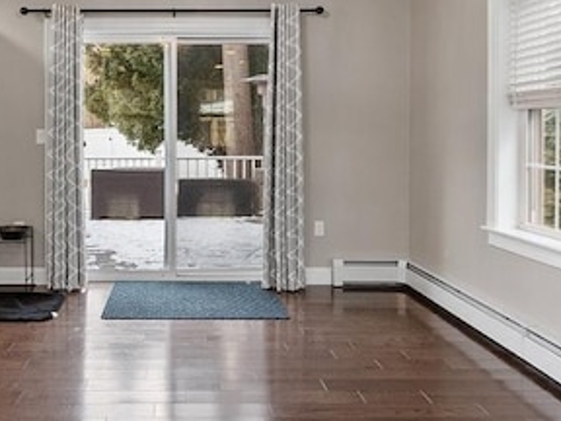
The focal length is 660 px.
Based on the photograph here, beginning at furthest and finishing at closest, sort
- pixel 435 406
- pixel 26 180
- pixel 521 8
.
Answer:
pixel 26 180, pixel 521 8, pixel 435 406

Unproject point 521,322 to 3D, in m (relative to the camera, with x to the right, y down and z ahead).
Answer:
(1.30, 0.60, 4.02)

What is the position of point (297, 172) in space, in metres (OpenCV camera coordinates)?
(0.11, -0.31, 5.37)

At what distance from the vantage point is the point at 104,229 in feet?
18.4

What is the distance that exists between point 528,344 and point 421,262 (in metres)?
1.61

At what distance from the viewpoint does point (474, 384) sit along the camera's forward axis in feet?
11.9

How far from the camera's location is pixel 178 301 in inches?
194

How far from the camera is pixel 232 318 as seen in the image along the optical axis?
4.59 m

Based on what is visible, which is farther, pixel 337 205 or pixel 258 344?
pixel 337 205

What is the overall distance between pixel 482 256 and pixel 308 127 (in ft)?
5.75

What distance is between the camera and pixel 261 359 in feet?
12.6

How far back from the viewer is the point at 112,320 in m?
4.43

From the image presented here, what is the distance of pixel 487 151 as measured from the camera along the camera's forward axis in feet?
14.1

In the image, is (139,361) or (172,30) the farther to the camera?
(172,30)

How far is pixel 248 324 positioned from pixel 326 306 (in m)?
0.75

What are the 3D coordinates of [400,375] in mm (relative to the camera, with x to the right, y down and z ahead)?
(602, 848, 3727)

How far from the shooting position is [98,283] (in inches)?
212

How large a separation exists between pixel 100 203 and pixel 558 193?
3443 mm

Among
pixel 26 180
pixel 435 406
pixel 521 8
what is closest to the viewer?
pixel 435 406

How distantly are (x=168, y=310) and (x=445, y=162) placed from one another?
2.25 m

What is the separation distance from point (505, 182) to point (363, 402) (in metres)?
1.70

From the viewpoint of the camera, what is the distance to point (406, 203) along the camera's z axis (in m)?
5.72

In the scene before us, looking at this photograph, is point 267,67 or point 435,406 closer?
point 435,406
